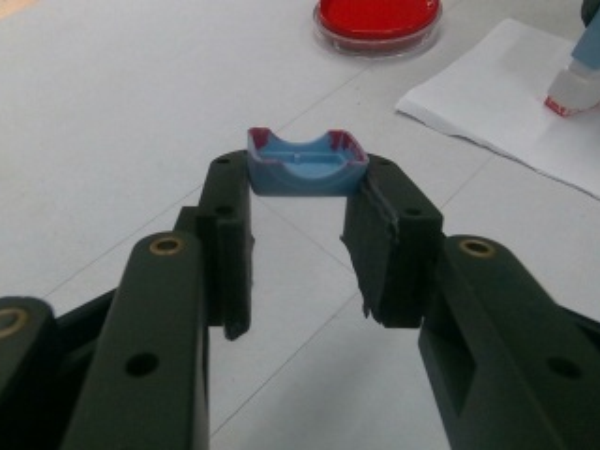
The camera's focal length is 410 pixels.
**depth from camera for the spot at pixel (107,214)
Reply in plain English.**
The depth at the spot at pixel (107,214) is 19.0 centimeters.

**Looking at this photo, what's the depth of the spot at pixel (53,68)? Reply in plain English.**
The spot at pixel (53,68) appears at a camera distance of 27.4 centimeters.

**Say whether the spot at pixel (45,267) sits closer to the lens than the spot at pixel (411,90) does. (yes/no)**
yes

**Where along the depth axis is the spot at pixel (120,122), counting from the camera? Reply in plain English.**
Looking through the camera, the spot at pixel (120,122) is about 23.3 centimeters away.

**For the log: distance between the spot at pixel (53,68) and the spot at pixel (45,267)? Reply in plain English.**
The segment joining the spot at pixel (53,68) and the spot at pixel (45,267) has a length of 17.4 centimeters.

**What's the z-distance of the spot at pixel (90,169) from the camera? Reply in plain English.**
The spot at pixel (90,169) is at a depth of 21.0 centimeters.

